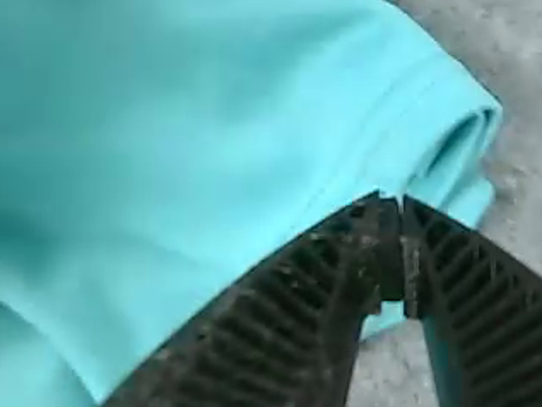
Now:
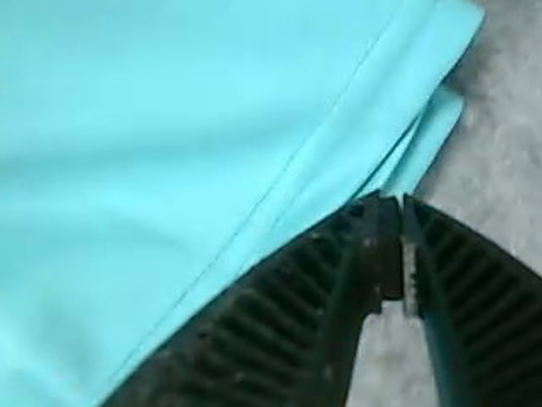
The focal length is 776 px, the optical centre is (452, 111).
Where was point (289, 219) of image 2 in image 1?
hidden
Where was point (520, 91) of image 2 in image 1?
out of view
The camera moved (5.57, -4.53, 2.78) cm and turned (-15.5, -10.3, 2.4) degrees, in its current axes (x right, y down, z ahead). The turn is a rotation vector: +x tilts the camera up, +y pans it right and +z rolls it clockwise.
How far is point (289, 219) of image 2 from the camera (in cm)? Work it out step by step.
Same point in image 1: hidden, so can't triangulate
Estimated depth ≈ 20.9 cm
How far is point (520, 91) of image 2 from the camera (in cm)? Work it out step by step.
Same point in image 1: out of view, so can't triangulate
Estimated depth ≈ 21.0 cm
